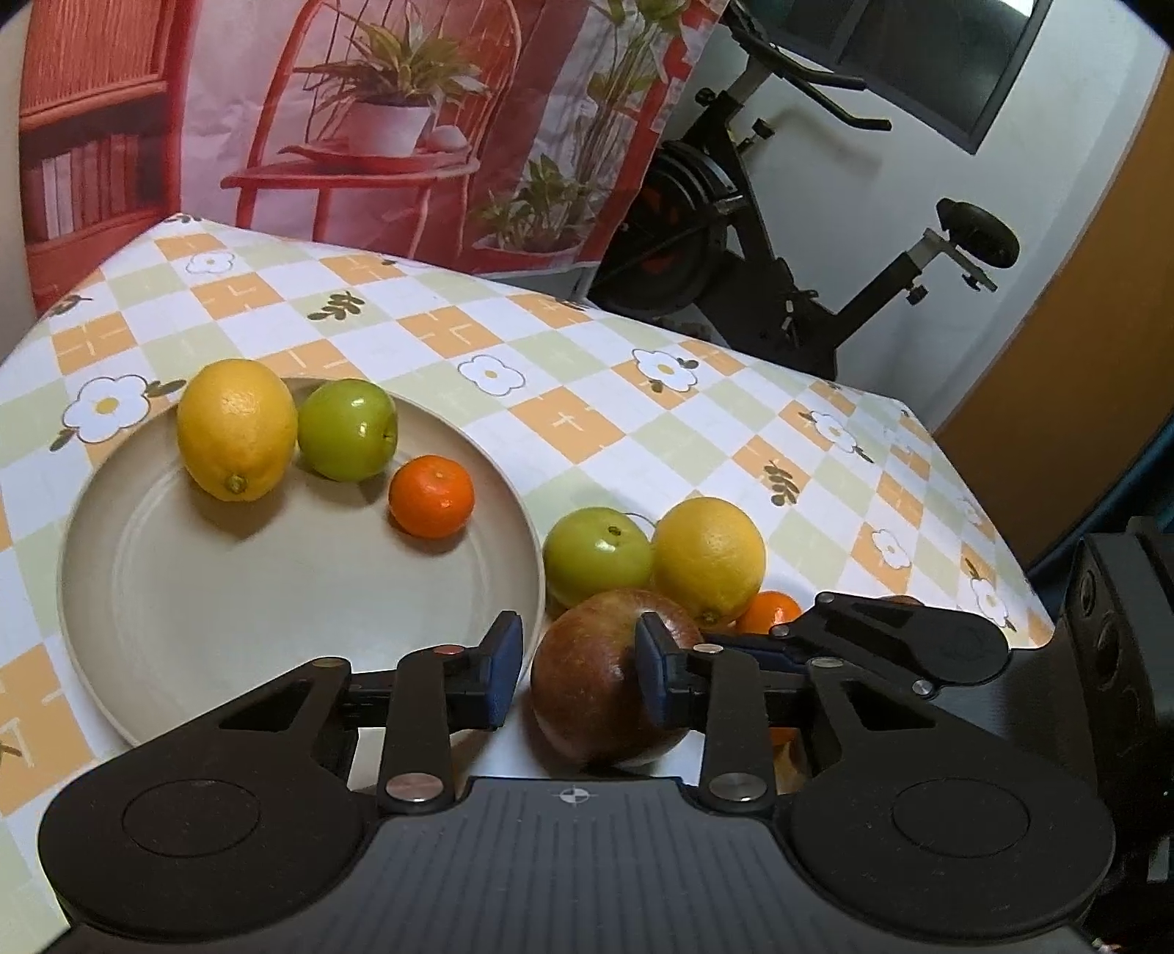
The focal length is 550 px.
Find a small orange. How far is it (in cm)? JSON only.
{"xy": [431, 494], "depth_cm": 22.1}
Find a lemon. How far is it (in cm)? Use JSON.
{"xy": [237, 428], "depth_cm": 17.9}
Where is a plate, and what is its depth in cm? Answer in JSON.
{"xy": [221, 624], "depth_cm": 17.0}
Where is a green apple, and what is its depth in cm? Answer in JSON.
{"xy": [347, 428], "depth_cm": 21.5}
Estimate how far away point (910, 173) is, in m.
1.045
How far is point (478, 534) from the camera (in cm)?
24.2
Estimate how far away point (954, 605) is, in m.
0.358
